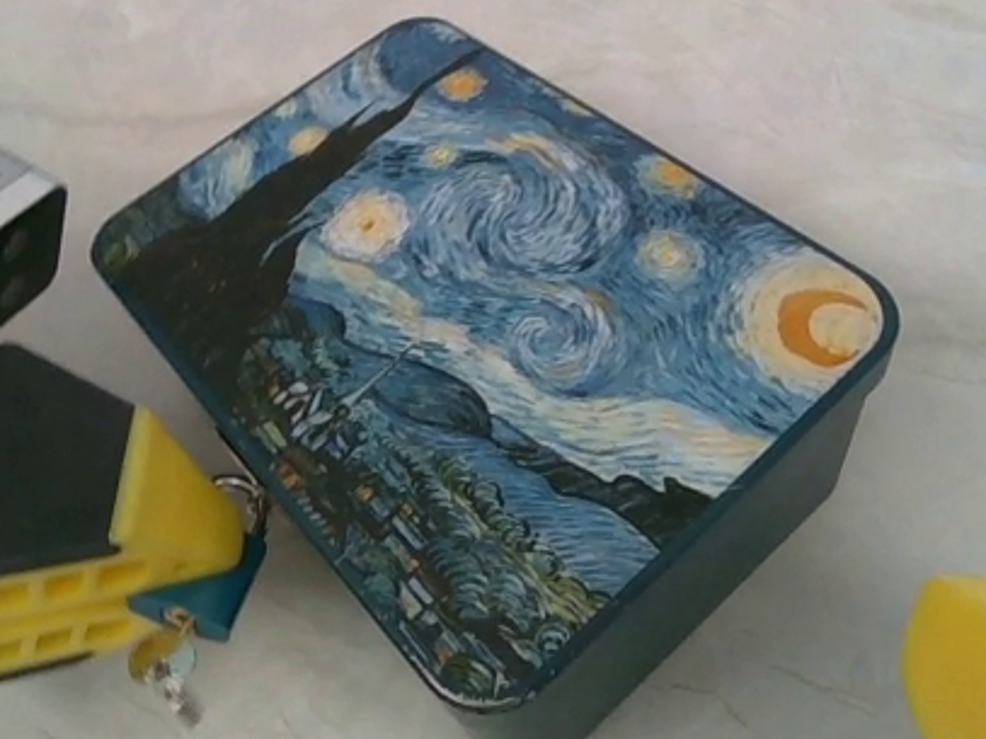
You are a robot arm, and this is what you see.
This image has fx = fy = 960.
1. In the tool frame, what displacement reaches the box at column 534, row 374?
26 mm right, 41 mm down and 112 mm forward
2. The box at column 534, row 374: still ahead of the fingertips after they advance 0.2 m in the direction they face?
no
